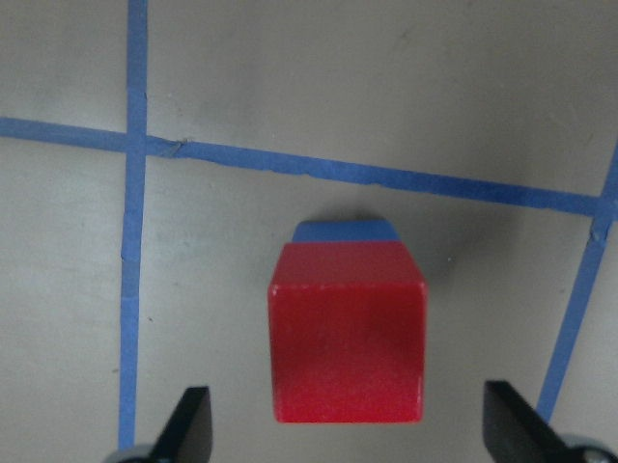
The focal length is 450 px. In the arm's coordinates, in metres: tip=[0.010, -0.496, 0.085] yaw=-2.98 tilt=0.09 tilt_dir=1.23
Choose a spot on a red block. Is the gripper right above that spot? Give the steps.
Red block: pixel (349, 301)
Spot straight below the gripper: (344, 394)
Offset right in the image ≈ 0.002 m
Offset up in the image ≈ 0.040 m
Image right, in the arm's axes = (cos(yaw), sin(yaw)) = (cos(-2.98), sin(-2.98)) = (-0.987, -0.161)
Image up, in the arm's axes = (-sin(yaw), cos(yaw)) = (0.161, -0.987)
Move = offset right · image right + offset up · image up = 0.002 · (-0.987, -0.161) + 0.040 · (0.161, -0.987) = (0.004, -0.040) m
Goal = tip + move = (0.010, -0.496) + (0.004, -0.040) = (0.014, -0.536) m
Length of the move = √(0.004² + (-0.040)²) = 0.040 m
Lined up (within 0.02 m)? 0.040 ≥ 0.02, so no
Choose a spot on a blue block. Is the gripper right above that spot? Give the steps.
Blue block: pixel (357, 231)
Spot straight below the gripper: (344, 394)
Offset right in the image ≈ 0.008 m
Offset up in the image ≈ 0.048 m
Image right, in the arm's axes = (cos(yaw), sin(yaw)) = (cos(-2.98), sin(-2.98)) = (-0.987, -0.161)
Image up, in the arm's axes = (-sin(yaw), cos(yaw)) = (0.161, -0.987)
Move = offset right · image right + offset up · image up = 0.008 · (-0.987, -0.161) + 0.048 · (0.161, -0.987) = (0.000, -0.049) m
Goal = tip + move = (0.010, -0.496) + (0.000, -0.049) = (0.010, -0.545) m
Length of the move = √(0.000² + (-0.049)²) = 0.049 m
Lined up (within 0.02 m)? 0.049 ≥ 0.02, so no
